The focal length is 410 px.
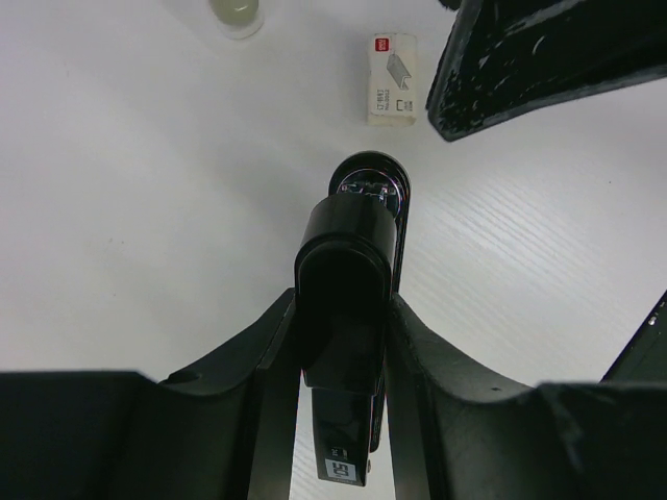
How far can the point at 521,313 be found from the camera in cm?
26.7

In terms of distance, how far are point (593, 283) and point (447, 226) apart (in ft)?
0.343

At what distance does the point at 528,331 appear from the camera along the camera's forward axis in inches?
10.48

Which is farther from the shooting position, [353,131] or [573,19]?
[353,131]

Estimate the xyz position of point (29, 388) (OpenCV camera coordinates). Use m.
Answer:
(-0.026, 0.011, 0.033)

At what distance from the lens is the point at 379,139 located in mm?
269

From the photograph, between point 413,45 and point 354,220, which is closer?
point 354,220

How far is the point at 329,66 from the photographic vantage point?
0.271 metres

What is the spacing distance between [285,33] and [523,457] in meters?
0.289

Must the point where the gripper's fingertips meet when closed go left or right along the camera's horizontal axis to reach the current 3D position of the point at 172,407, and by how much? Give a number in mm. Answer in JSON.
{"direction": "left", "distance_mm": 19}

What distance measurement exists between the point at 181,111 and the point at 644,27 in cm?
25.3

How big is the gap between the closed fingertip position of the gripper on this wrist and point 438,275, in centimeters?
13.4

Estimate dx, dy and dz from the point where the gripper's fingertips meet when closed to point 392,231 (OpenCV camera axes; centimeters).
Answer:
(1.5, -2.5, -2.7)

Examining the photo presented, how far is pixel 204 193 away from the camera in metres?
0.267

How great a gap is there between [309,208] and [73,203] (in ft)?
0.512

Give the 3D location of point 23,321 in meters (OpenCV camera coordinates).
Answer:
(-0.207, 0.046, 0.264)

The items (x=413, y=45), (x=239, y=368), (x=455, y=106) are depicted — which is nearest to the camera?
(x=239, y=368)

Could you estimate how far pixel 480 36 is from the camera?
0.096m

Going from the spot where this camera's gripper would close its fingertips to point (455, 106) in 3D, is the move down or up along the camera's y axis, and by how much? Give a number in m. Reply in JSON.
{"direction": "up", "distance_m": 0.059}

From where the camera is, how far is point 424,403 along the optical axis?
71 mm

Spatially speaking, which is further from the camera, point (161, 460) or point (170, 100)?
point (170, 100)

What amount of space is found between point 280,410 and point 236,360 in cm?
2.3

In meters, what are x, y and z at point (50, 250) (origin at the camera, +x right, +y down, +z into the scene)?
(-0.190, 0.000, 0.266)

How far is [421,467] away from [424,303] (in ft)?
0.649

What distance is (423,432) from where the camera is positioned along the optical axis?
0.235 ft

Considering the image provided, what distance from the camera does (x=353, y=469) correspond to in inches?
6.96

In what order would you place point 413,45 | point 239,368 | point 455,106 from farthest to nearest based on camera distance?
point 413,45
point 455,106
point 239,368
